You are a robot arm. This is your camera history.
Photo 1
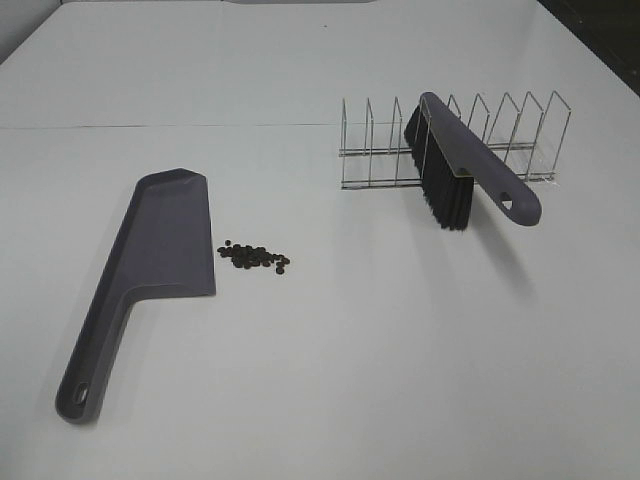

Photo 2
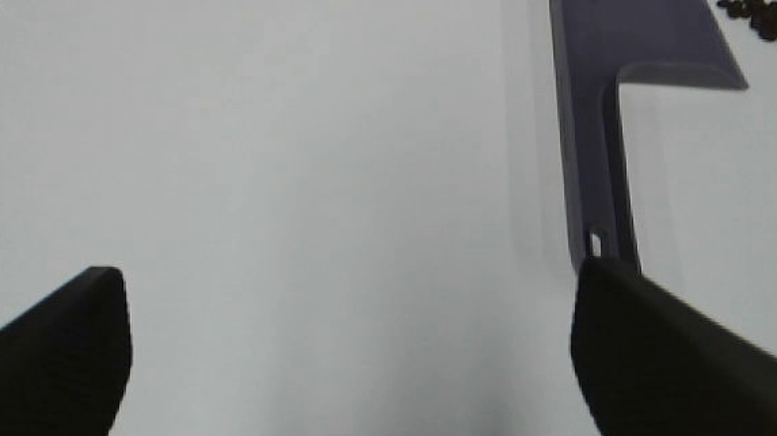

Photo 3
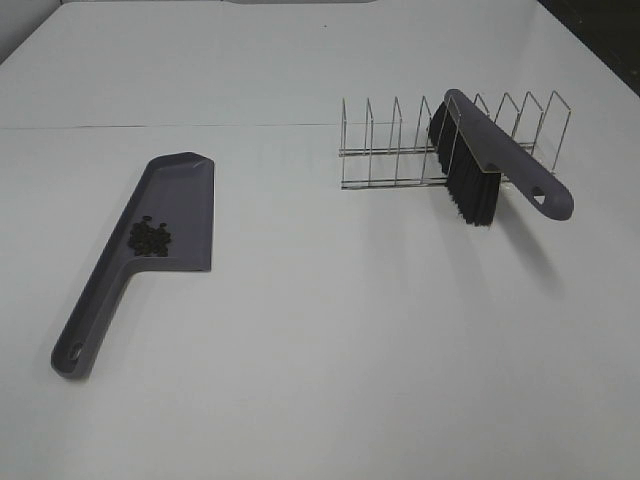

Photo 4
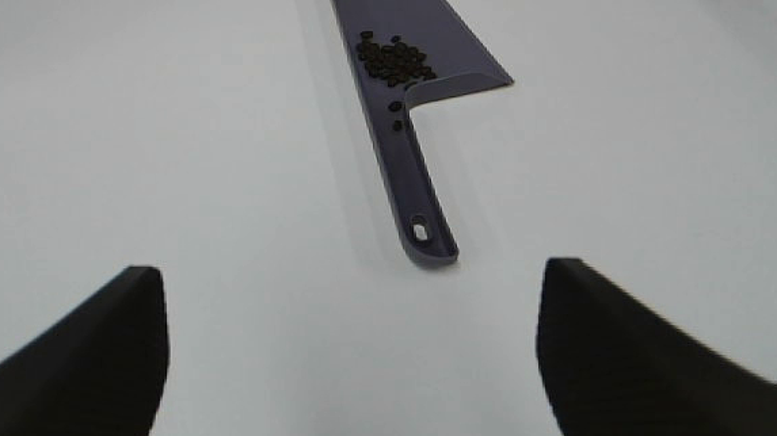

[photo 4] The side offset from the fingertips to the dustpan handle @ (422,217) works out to 4.9 centimeters right.
